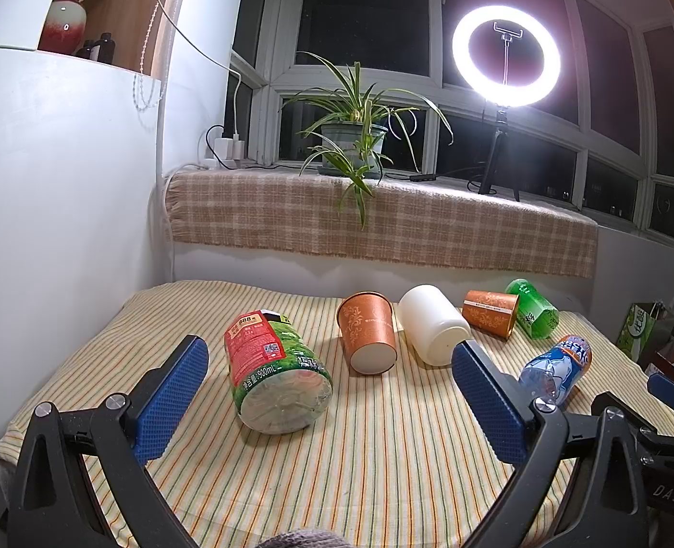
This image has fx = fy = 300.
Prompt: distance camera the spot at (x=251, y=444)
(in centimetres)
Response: Roughly 21.8 centimetres.

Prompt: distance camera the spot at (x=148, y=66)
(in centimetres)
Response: Roughly 38.0 centimetres.

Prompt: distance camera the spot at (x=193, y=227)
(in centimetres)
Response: Roughly 51.4 centimetres.

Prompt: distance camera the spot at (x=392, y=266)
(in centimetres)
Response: Roughly 52.7 centimetres.

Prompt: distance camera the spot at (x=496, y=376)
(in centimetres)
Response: Roughly 8.0 centimetres.

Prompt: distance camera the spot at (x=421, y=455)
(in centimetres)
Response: Roughly 21.8 centimetres.

